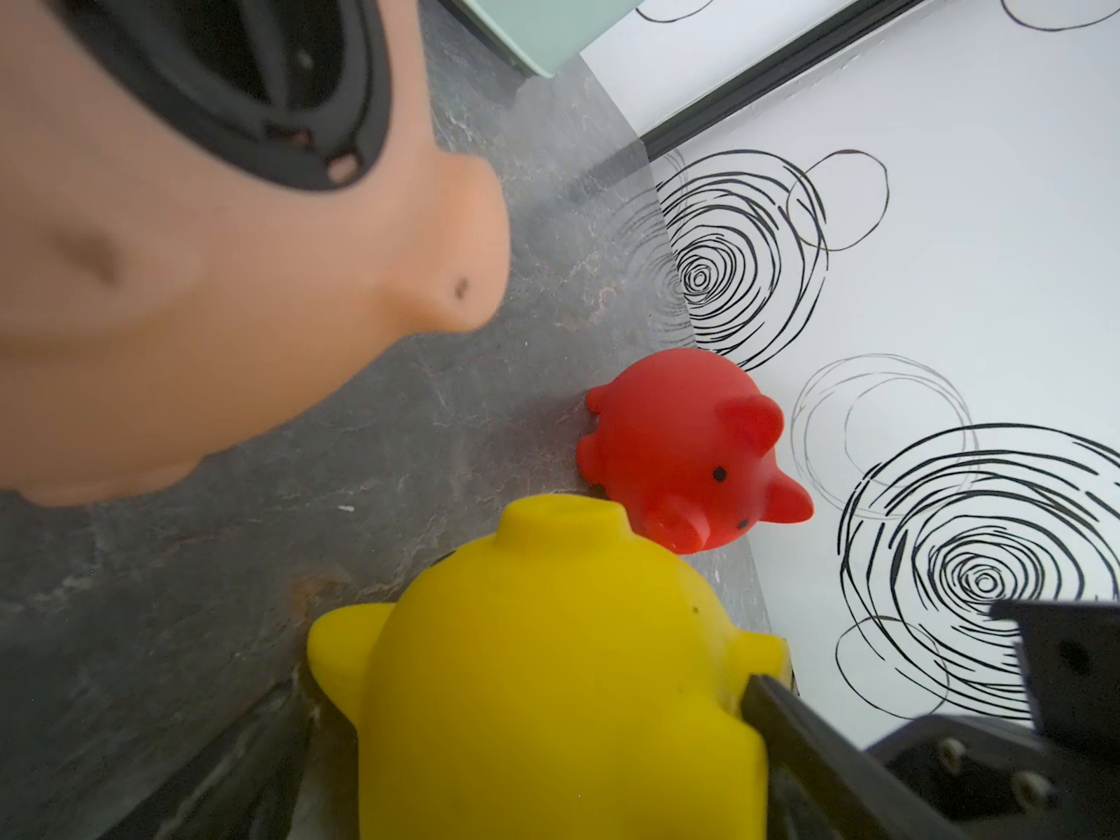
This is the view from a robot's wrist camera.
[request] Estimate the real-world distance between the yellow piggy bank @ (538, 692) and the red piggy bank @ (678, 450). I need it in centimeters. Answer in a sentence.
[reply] Going straight from the yellow piggy bank @ (538, 692) to the red piggy bank @ (678, 450) covers 18.0 centimeters.
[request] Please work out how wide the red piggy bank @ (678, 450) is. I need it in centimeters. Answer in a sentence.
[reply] Edge to edge, the red piggy bank @ (678, 450) spans 10.6 centimeters.
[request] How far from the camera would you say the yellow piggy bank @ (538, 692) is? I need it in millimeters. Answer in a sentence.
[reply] The yellow piggy bank @ (538, 692) lies at roughly 83 millimeters from the camera.
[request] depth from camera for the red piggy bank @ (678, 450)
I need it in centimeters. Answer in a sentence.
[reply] The red piggy bank @ (678, 450) sits 24.2 centimeters from the camera.
